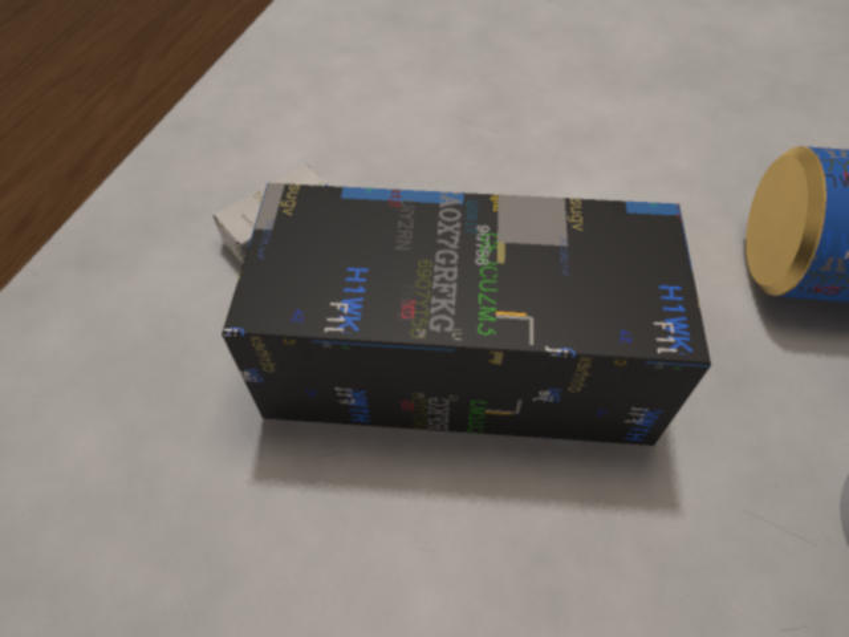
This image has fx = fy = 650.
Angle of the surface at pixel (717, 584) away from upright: 90°
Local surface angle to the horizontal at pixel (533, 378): 90°
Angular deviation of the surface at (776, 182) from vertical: 0°
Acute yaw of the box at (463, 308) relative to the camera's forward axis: 85°
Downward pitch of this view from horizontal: 56°
